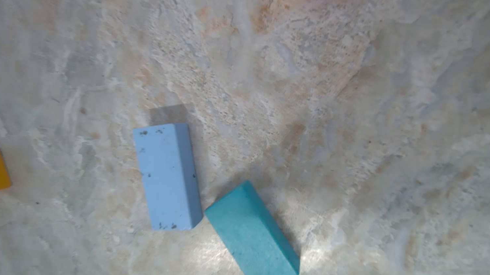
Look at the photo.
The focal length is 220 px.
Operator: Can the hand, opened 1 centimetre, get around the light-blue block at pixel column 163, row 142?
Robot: no
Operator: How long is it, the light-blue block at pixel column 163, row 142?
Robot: 5.9 centimetres
